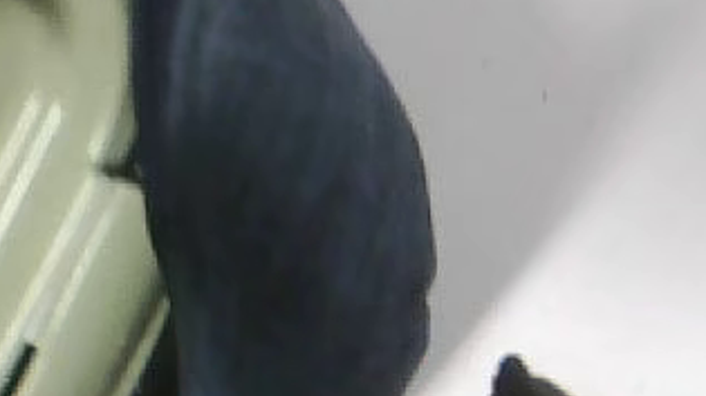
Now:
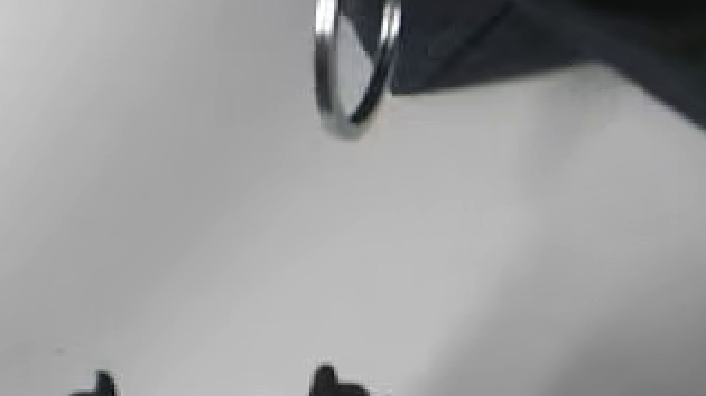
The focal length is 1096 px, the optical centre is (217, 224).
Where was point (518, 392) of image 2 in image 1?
out of view
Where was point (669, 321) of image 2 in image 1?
out of view
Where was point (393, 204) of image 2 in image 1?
out of view
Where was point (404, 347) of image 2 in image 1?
out of view
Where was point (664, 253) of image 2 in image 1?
out of view
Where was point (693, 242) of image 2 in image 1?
out of view
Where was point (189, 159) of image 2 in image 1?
out of view
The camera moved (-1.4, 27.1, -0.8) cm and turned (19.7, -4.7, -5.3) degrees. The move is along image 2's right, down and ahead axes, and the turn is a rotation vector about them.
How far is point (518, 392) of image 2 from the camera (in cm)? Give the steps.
Same point in image 1: out of view, so can't triangulate
Depth ≈ 21.3 cm
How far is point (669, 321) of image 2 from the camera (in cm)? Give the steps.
Same point in image 1: out of view, so can't triangulate
Depth ≈ 20.7 cm
